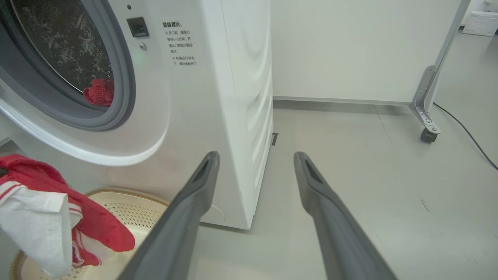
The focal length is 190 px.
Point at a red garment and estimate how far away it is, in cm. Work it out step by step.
Position in the image: (97, 93)
Opposite edges: (97, 105), (99, 79)
Apparent size = √((99 - 97)² + (105 - 79)²) = 26 px
Physical size ≈ 5.6 cm
Depth = focal length × physical size / apparent size = 190 × 5.6 / 26 = 40.9 cm
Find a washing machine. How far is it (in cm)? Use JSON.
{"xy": [180, 51], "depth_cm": 22.6}
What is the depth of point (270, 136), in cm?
78.9
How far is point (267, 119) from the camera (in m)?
0.669
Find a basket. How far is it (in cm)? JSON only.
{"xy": [137, 207], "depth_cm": 48.1}
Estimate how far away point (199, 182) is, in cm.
8.5
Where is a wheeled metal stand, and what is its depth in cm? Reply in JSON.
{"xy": [431, 131], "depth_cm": 67.1}
